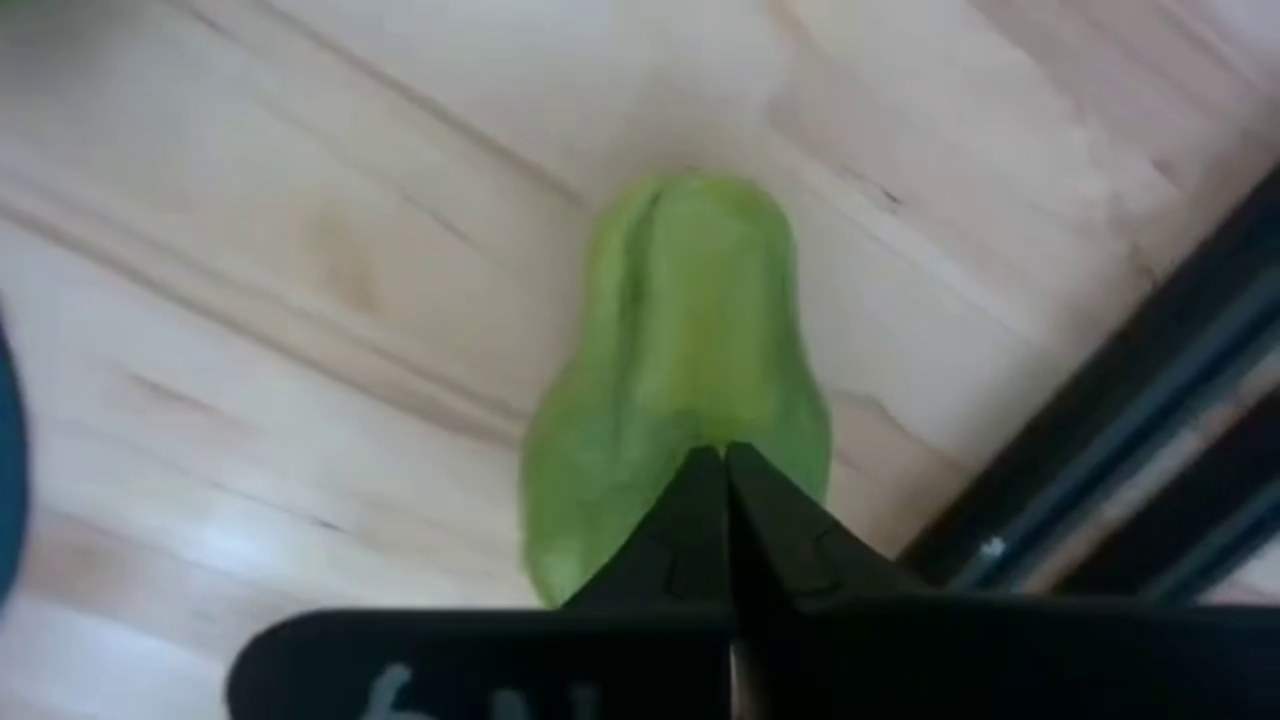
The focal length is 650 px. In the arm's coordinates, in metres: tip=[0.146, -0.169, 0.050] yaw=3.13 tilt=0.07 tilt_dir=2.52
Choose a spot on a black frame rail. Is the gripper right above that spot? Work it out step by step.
Black frame rail: at (1175, 359)
Where the gripper would land: (693, 411)
Offset right in the picture: about 0.131 m
Offset up in the picture: about -0.004 m
Picture right, in the arm's axes = (cos(yaw), sin(yaw)) = (cos(3.13), sin(3.13)) = (-1.000, 0.012)
Picture up, in the arm's axes = (-sin(yaw), cos(yaw)) = (-0.012, -1.000)
Move = offset right * picture right + offset up * picture up = 0.131 * (-1.000, 0.012) + (-0.004) * (-0.012, -1.000) = (-0.131, 0.006) m
New position = tip + move = (0.146, -0.169) + (-0.131, 0.006) = (0.015, -0.163) m
Length of the move = sqrt((-0.131)^2 + 0.006^2) = 0.131 m
Lined up (within 0.02 m)? 0.131 >= 0.02, so no
